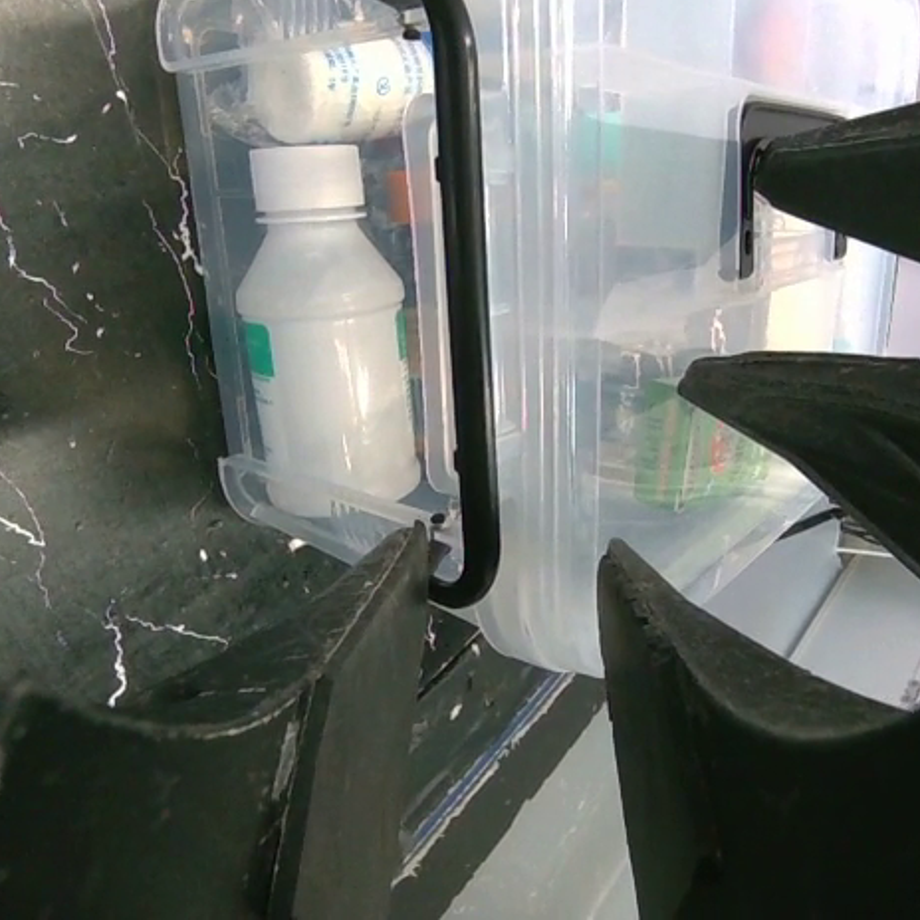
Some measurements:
gripper advance to level with the dark handle at [457, 127] (mm)	28
lateral gap to the green packet (mm; positive means right)	44
lateral gap to the dark handle at [457, 127] (mm; positive means right)	-8
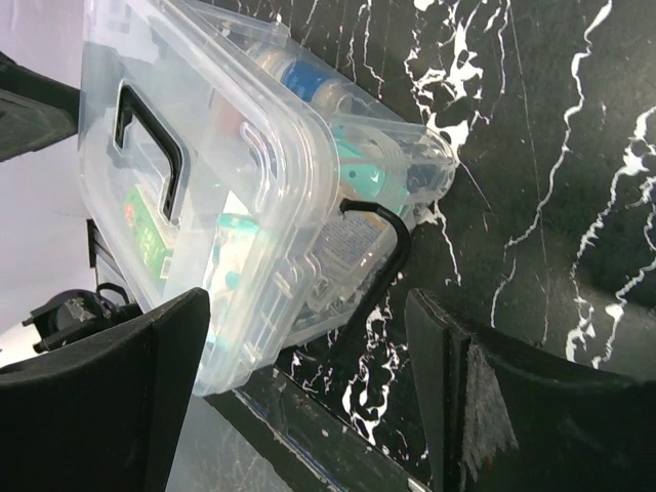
gripper advance to level with the green packet (mm)	79
lateral gap to the dark handle at [133, 107] (mm; count right as positive)	-96
lateral gap to the green packet (mm; count right as positive)	-94
